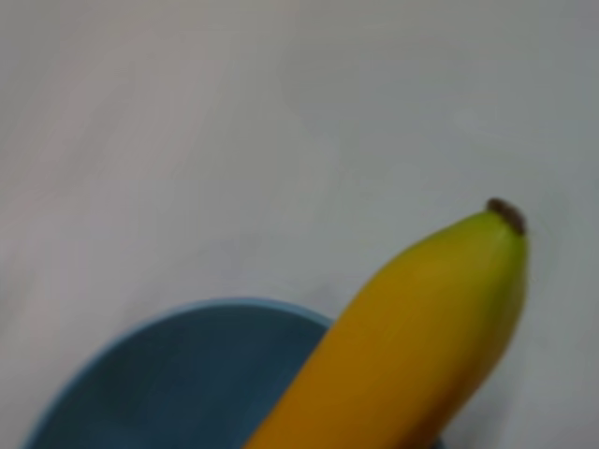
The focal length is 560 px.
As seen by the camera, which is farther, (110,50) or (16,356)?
(110,50)

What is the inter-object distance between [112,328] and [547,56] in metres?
0.265

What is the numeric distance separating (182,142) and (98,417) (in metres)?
0.167

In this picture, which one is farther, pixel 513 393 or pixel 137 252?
pixel 137 252

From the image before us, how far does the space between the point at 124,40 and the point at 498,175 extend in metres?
0.270

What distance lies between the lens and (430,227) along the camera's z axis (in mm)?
271

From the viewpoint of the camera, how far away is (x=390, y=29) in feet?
1.105

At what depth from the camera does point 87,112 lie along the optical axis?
370 mm

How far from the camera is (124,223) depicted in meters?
0.319

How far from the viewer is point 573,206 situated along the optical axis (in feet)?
0.847

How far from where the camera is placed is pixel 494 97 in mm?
296

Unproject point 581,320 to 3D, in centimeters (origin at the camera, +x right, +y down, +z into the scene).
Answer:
(11.3, 3.9, 23.5)

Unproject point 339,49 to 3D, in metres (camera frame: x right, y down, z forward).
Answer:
(0.020, -0.106, 0.340)

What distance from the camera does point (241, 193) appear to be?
1.012ft

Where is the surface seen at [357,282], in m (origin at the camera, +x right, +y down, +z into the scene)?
(0.025, 0.027, 0.267)

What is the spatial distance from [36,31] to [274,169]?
24.5 cm

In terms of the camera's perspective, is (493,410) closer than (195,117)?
Yes

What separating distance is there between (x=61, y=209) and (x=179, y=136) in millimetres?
81

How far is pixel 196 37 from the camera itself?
378mm

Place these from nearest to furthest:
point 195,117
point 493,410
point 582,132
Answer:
point 493,410, point 582,132, point 195,117

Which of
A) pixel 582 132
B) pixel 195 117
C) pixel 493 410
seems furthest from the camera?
pixel 195 117

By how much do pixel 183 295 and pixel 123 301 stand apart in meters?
0.034

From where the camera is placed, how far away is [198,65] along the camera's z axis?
0.365 metres
